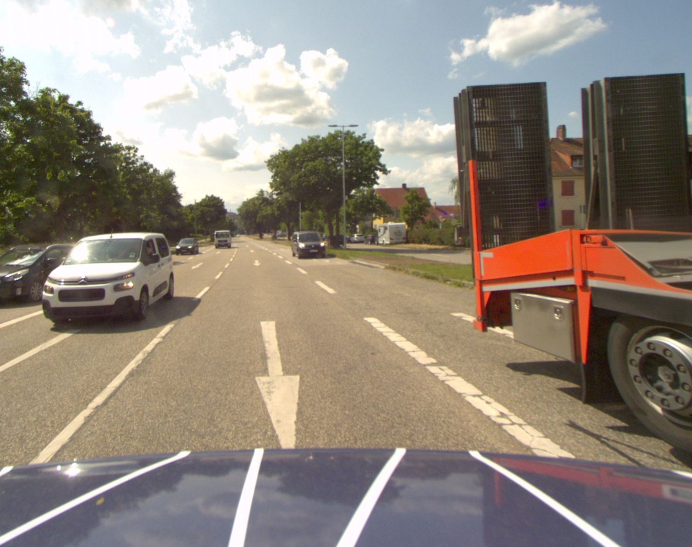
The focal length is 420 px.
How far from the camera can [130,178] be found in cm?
4469

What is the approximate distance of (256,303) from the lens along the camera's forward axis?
10221 mm

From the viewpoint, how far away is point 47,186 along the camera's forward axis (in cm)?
2450

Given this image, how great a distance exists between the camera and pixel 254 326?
25.4 feet

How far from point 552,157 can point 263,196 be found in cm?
6908

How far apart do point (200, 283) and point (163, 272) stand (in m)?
5.93

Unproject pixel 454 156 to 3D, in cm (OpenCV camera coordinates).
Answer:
(126, -144, 539)

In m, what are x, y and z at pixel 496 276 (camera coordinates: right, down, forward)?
(1.41, 0.01, 4.56)

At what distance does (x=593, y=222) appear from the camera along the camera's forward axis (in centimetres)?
559

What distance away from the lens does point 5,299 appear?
9.22 metres

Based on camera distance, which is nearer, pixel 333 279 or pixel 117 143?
pixel 333 279

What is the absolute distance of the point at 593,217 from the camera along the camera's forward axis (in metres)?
5.60

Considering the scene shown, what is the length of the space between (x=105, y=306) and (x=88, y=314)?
1.13 feet

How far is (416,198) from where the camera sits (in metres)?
54.4

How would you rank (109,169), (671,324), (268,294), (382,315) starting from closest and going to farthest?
(671,324), (382,315), (268,294), (109,169)

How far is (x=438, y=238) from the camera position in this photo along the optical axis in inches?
1767

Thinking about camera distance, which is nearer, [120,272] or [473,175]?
[473,175]

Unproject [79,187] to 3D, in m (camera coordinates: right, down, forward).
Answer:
(-18.82, -5.98, 26.04)

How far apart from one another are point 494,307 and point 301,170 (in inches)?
1281

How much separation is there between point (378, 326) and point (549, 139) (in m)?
4.03

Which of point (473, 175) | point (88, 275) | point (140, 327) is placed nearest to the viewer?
point (473, 175)

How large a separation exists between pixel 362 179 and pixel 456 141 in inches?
1191
